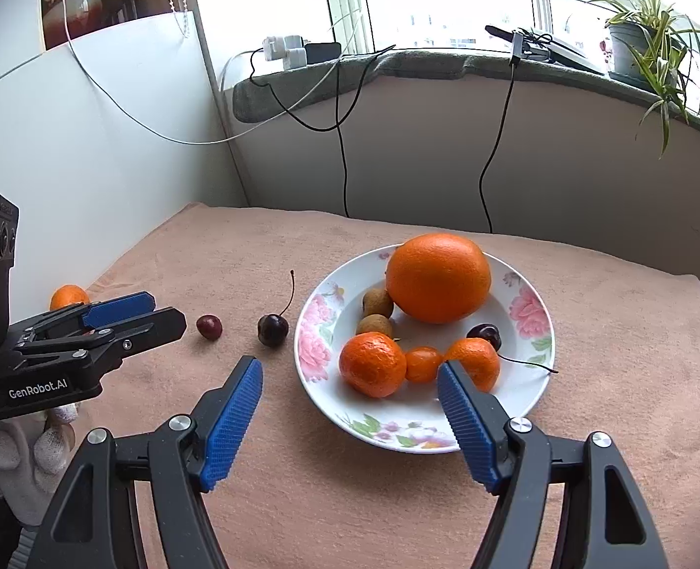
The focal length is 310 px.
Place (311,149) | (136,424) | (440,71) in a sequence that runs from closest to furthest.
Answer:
(136,424), (440,71), (311,149)

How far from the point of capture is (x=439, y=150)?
1.295 feet

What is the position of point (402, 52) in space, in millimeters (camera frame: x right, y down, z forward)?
(74, -322, 331)

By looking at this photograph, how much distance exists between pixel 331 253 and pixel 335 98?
26.4 centimetres

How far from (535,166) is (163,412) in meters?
0.509

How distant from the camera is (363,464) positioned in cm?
16.0

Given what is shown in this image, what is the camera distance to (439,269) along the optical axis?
0.628 feet

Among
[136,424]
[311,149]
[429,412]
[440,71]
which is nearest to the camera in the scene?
[429,412]

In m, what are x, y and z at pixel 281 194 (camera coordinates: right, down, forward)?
(-0.137, -0.180, 0.583)

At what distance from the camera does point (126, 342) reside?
0.118m

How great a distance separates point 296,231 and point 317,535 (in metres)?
0.316

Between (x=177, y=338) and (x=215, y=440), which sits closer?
(x=215, y=440)

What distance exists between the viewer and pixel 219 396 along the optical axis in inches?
3.39

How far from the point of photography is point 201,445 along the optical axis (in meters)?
0.066

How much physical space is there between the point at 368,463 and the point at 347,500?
0.027 metres

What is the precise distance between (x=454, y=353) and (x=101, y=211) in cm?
50.4

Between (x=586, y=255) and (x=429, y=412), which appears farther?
(x=586, y=255)

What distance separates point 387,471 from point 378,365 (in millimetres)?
66

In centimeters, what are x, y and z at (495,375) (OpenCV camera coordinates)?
(8.6, 5.4, 16.1)

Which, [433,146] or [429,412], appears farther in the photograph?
[433,146]

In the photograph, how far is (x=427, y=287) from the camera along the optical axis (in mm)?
197

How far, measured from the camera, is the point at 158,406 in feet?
0.670

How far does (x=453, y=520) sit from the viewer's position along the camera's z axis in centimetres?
12.3
